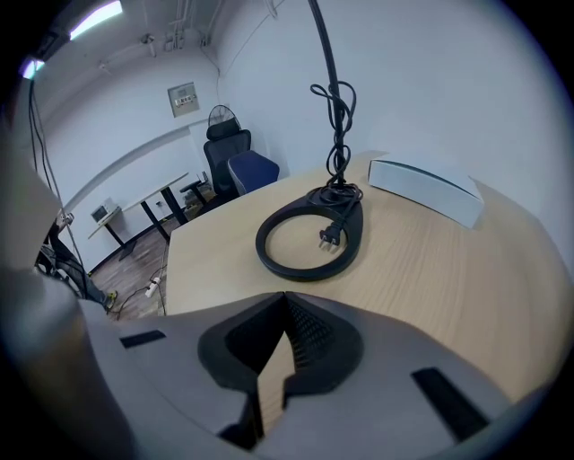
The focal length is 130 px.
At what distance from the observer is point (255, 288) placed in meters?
0.142

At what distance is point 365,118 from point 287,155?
0.880 m

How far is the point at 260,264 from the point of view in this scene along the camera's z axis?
16.7 cm

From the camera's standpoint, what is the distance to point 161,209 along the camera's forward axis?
6.349 feet

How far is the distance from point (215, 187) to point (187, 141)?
1.532 metres

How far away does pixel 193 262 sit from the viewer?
0.185 metres

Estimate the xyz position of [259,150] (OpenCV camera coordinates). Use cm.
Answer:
(-38.2, -105.4, 170.2)

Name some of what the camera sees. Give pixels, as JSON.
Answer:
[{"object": "cord", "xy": [340, 118]}]

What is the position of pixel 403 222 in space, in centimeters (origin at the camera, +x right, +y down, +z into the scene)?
(18.6, -0.8, 18.0)

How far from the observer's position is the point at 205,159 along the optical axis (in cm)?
206.2

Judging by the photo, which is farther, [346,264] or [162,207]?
[162,207]

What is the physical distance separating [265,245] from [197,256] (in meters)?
0.118

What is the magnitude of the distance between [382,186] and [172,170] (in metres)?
2.825

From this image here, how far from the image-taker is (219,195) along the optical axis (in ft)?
4.186

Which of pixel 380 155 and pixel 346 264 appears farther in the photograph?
pixel 380 155

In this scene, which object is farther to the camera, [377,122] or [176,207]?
[176,207]

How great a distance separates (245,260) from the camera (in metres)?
0.175

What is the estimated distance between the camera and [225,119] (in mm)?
1317
